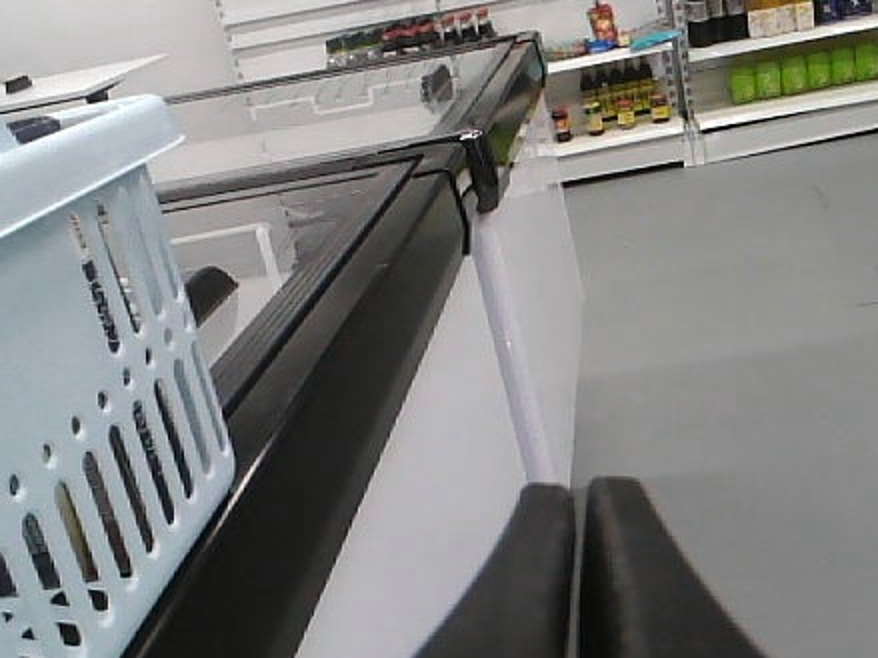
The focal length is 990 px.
[request] If the gripper were to line up with the light blue slotted basket seen at (x=79, y=447), would it shift left or right?
[reply] left
[request] How far into the scene is the light blue slotted basket seen at (x=79, y=447), counting from the camera? Measure in inches. A rough figure will do.
[reply] 11 inches
